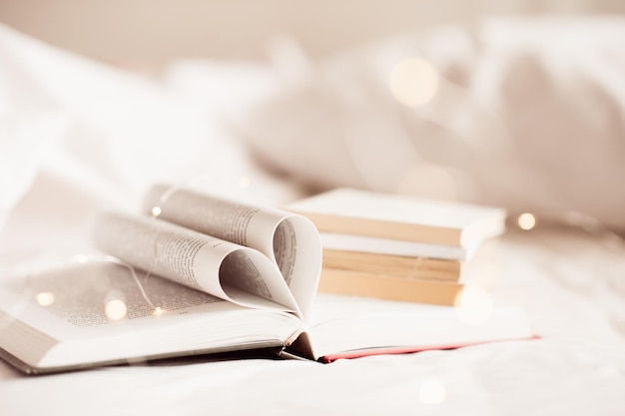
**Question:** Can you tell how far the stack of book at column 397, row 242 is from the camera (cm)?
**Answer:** About 79.7 cm.

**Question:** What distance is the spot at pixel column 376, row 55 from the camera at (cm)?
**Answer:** About 113.4 cm.

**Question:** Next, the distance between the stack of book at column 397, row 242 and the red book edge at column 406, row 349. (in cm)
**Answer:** About 11.4 cm.

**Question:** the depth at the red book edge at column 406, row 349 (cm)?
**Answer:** About 70.7 cm.

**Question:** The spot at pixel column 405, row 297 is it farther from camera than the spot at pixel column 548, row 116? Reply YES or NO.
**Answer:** NO.

